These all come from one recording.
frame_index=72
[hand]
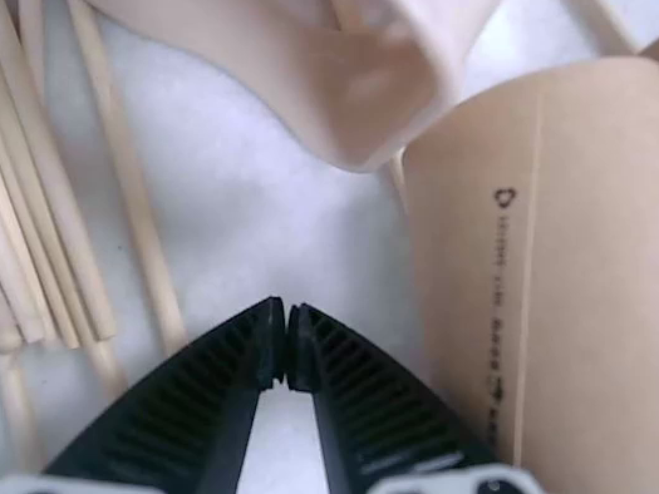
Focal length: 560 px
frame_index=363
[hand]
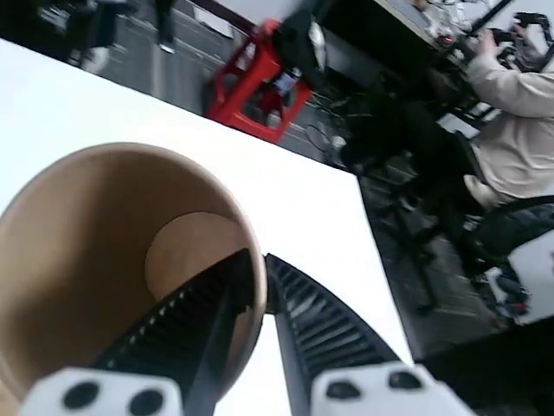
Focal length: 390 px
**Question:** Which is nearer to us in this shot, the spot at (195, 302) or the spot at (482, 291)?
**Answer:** The spot at (195, 302)

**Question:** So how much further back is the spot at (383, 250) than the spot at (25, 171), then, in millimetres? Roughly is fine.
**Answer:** About 1528 millimetres

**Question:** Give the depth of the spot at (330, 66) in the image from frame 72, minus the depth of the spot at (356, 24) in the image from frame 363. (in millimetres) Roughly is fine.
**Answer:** -1907 millimetres

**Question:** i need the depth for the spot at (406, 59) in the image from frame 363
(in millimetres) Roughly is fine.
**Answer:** About 2252 millimetres

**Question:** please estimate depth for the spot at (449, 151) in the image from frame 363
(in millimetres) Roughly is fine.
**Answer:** About 1644 millimetres

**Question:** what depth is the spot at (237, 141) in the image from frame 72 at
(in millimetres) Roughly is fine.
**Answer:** About 145 millimetres

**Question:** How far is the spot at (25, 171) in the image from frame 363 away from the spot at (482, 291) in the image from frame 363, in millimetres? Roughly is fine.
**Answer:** About 2335 millimetres

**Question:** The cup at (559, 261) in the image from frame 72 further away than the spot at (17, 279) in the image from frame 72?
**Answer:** No

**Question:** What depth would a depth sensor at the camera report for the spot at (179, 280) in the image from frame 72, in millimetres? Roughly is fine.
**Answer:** About 138 millimetres

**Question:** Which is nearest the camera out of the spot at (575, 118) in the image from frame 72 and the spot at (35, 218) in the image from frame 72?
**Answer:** The spot at (575, 118) in the image from frame 72

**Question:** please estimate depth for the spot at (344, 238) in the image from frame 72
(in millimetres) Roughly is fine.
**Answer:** About 144 millimetres

